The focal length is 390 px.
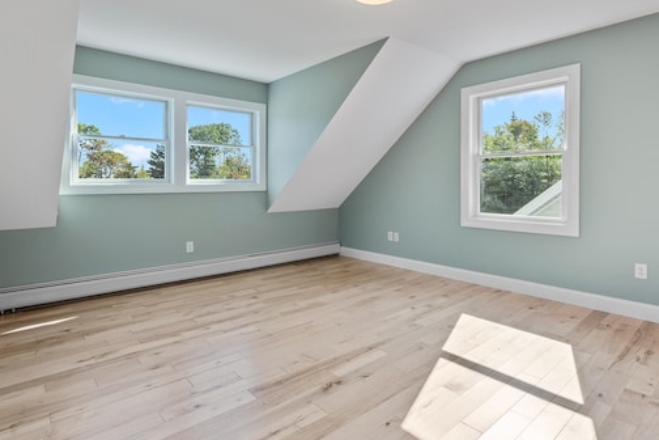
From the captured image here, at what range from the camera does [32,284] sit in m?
3.48

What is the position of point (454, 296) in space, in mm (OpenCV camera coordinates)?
(1193, 733, 3782)

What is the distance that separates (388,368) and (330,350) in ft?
1.41

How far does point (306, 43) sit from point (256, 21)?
24.7 inches

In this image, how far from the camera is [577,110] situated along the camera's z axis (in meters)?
3.44

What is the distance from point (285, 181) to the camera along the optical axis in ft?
15.5

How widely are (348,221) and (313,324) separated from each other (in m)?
2.79

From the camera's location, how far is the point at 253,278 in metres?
4.54

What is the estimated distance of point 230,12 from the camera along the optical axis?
9.60ft

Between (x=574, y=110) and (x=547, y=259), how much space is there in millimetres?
1348

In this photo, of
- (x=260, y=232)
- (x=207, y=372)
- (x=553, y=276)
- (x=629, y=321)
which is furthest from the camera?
(x=260, y=232)

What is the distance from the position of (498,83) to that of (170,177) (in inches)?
140

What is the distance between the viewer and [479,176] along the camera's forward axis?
167 inches

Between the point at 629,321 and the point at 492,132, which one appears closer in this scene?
the point at 629,321

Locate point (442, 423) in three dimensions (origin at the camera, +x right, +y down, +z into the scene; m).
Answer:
(0.52, 0.93, 1.81)

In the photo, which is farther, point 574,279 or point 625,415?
point 574,279

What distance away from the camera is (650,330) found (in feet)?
9.62

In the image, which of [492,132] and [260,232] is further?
[260,232]

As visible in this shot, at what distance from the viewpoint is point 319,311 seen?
11.2 ft

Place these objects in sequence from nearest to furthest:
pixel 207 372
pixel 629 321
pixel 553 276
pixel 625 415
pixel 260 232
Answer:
pixel 625 415, pixel 207 372, pixel 629 321, pixel 553 276, pixel 260 232

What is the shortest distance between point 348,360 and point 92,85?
3.38m

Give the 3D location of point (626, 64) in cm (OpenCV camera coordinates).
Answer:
(237, -123, 318)

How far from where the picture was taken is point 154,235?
418 centimetres
